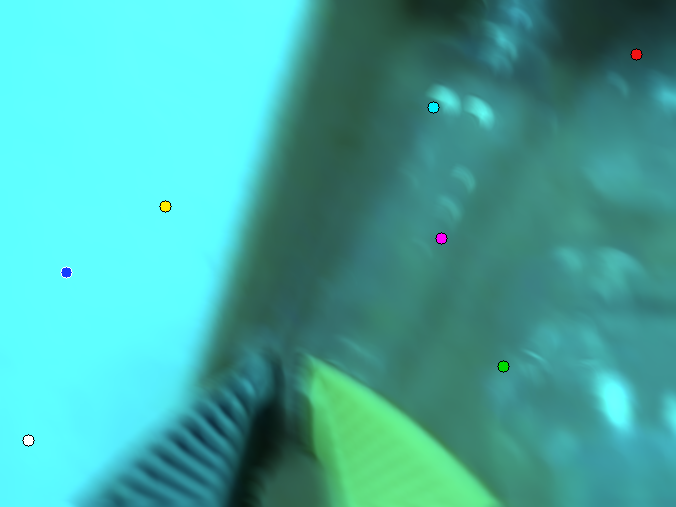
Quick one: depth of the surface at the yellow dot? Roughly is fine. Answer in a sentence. The surface at the yellow dot appears at a camera distance of 209 mm.
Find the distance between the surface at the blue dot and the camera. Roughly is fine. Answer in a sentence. By my estimate, the surface at the blue dot is 225 mm from the camera.
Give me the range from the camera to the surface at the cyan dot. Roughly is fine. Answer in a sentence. In this image, the depth of the surface at the cyan dot is roughly 181 mm.
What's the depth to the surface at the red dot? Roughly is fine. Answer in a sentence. The surface at the red dot has a depth from the camera of 168 mm.
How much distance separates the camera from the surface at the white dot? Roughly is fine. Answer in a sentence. The distance from the camera to the surface at the white dot comes out to 242 mm.
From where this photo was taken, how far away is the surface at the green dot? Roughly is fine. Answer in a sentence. Measured from the camera, the surface at the green dot is 186 mm away.
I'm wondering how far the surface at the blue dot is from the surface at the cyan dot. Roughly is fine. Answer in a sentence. From the surface at the cyan dot to the surface at the blue dot it is 142 mm.
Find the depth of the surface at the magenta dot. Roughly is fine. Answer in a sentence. Seen from the camera, the surface at the magenta dot lies at a depth of 184 mm.
